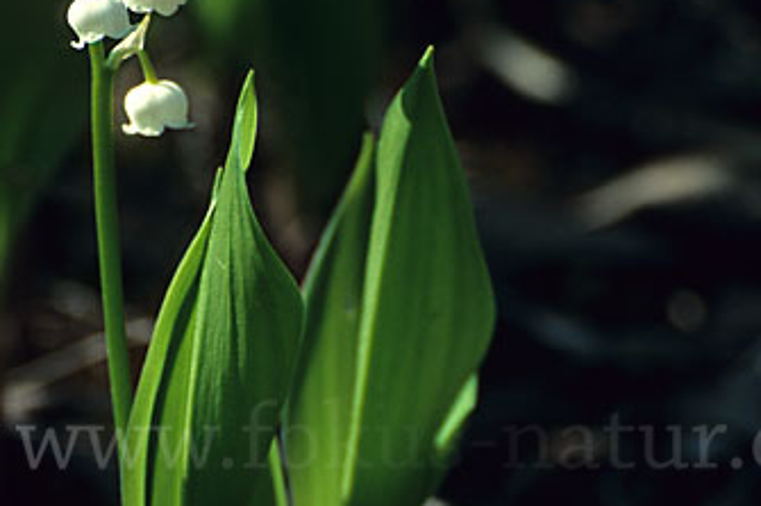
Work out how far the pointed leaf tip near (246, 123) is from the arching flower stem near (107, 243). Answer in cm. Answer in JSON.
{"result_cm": 3.2}

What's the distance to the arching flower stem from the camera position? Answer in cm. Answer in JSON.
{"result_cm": 39.0}

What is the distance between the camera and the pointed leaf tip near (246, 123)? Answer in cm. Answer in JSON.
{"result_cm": 40.0}

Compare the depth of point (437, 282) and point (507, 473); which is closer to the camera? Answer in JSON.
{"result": "point (437, 282)"}

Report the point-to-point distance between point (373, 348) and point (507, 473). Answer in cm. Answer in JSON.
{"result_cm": 20.0}

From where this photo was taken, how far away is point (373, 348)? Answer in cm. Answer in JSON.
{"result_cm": 43.1}

